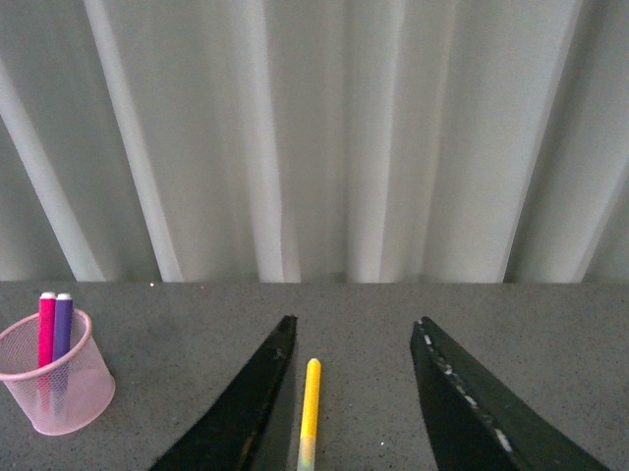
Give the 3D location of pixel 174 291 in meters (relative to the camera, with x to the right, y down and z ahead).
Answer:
(-0.214, 0.079, 0.596)

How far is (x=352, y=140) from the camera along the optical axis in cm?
52.0

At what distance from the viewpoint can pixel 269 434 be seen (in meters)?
0.073

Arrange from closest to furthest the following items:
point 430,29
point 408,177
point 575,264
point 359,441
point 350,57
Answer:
point 359,441 → point 430,29 → point 350,57 → point 408,177 → point 575,264

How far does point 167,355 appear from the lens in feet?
1.588

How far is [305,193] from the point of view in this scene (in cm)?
55.5

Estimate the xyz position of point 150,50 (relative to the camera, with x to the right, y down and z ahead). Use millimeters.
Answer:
(-187, -217, 443)

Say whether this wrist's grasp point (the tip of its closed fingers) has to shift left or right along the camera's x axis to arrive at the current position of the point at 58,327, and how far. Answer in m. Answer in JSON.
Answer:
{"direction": "left", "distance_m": 0.264}

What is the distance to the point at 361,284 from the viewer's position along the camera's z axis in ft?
1.986

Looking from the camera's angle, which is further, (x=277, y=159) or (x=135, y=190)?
(x=135, y=190)

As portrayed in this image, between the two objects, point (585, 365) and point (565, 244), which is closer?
point (585, 365)

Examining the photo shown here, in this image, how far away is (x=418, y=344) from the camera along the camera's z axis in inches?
3.50

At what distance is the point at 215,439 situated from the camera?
0.060 metres

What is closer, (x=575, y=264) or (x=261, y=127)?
(x=261, y=127)

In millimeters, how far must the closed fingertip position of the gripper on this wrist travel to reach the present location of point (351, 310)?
461

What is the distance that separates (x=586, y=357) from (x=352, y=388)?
0.288 m

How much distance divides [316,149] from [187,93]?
0.179m

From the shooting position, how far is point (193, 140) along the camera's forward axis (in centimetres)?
51.9

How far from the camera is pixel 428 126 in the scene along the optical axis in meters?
0.509

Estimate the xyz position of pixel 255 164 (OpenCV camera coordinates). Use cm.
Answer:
(-8.0, -10.2, 52.3)

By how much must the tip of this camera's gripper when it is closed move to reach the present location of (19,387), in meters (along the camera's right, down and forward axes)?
(-0.273, 0.109, 0.247)

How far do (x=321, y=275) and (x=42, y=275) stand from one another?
18.73 inches

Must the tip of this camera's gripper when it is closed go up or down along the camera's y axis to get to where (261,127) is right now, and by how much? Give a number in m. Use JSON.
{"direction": "up", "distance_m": 0.163}

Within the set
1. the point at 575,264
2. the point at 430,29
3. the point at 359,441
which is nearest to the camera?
the point at 359,441

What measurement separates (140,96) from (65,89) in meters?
0.112

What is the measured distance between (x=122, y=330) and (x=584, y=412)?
0.558 metres

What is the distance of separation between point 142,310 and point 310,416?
0.302 meters
